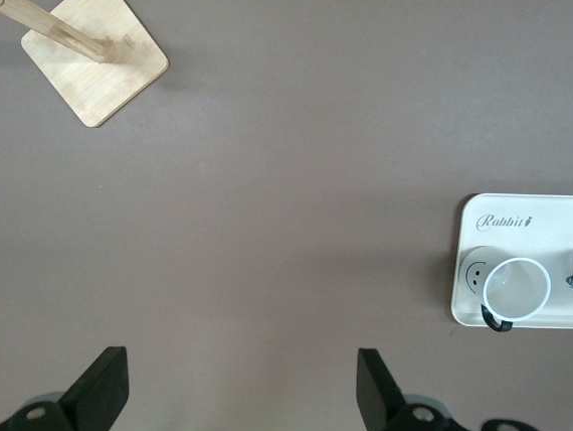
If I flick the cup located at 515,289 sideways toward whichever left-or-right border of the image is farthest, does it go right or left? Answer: Left
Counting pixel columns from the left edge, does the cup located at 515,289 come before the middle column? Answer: No
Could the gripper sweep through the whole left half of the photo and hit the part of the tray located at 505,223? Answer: No
